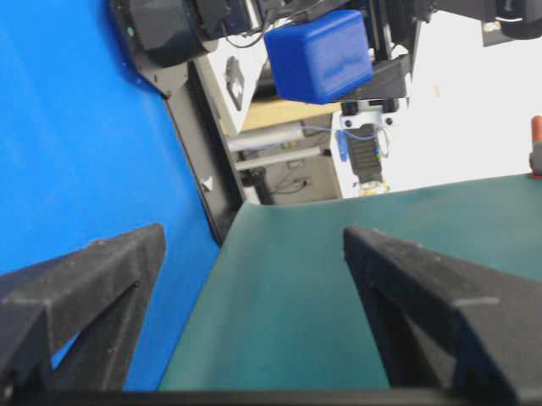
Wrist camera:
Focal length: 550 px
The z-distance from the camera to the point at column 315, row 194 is 2508 mm.
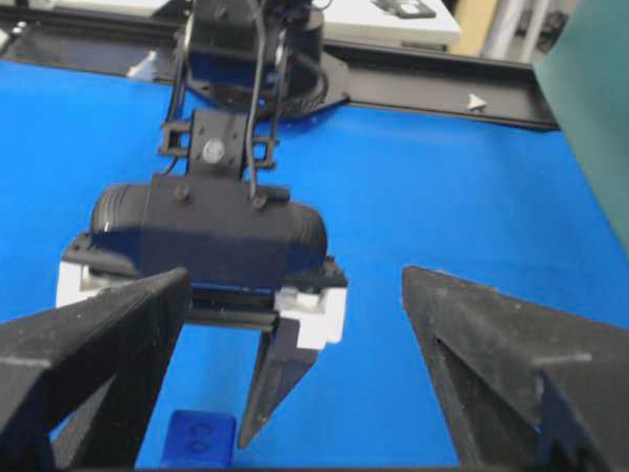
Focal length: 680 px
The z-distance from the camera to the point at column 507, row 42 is 1935 mm.
